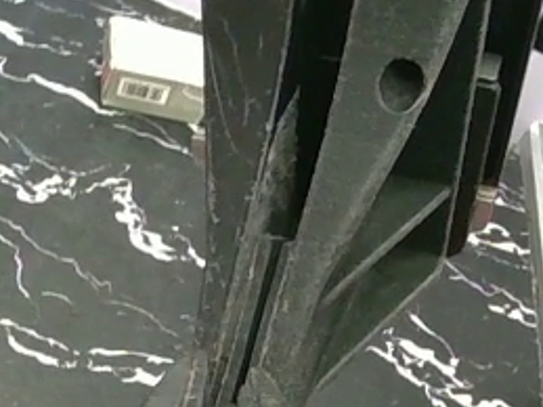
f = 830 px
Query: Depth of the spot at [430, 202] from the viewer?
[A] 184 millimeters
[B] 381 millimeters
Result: [A] 184 millimeters
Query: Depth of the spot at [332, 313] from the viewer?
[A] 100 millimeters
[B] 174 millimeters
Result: [B] 174 millimeters
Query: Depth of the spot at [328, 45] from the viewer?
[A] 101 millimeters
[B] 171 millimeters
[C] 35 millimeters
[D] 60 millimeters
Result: [B] 171 millimeters
